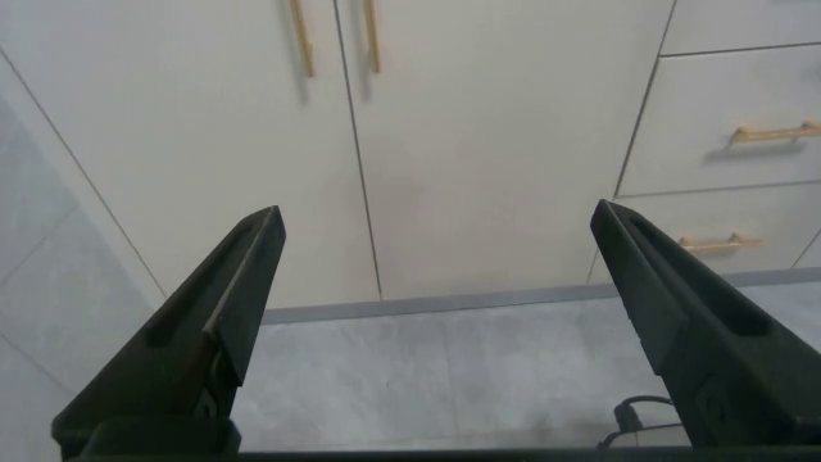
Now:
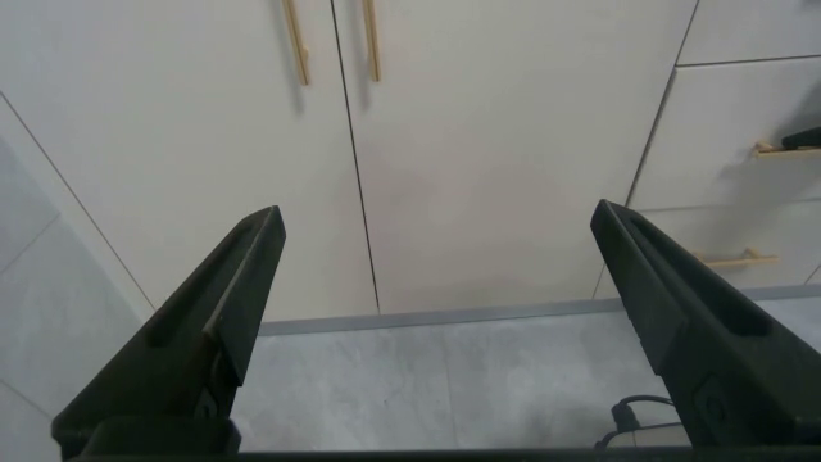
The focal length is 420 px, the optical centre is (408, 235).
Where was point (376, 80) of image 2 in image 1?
[376, 71]
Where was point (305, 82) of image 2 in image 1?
[310, 75]
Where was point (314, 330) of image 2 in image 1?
[319, 318]
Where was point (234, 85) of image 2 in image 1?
[243, 78]
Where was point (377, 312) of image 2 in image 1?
[379, 298]
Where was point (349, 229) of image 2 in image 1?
[352, 216]
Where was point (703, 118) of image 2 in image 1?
[687, 106]
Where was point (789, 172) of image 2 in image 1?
[771, 158]
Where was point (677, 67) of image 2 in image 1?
[661, 57]
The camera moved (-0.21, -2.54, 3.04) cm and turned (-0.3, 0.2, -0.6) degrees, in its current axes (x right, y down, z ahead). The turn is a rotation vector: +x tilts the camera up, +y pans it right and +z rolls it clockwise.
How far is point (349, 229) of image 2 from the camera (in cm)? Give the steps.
Same point in image 1: (352, 216)
Lens distortion: small
Without the rotation = (352, 216) rotated by (0.3, -0.2, 0.6) degrees = (351, 213)
Disparity in y = 213 - 229 = -16 px
Pixels from centre = 213 - 235 = -22 px
Depth = (focal length × move down - pixels from centre × move ahead) / disparity = (420 × (-2.54) - (-22) × 3.04) / (-16) = (-1066.8 - (-66.88)) / (-16) = -999.92 / (-16) = 62.5 cm
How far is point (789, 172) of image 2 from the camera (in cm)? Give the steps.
Same point in image 1: (771, 158)
Lens distortion: small
Without the rotation = (771, 158) rotated by (0.3, -0.2, 0.6) degrees = (770, 160)
Disparity in x = 770 - 789 = -19 px
Pixels from centre = 770 - 408 = 362 px
Depth = (focal length × move right - pixels from centre × move ahead) / disparity = (420 × (-0.21) - 362 × 3.04) / (-19) = (-88.2 - 1100.48) / (-19) = -1188.68 / (-19) = 62.6 cm
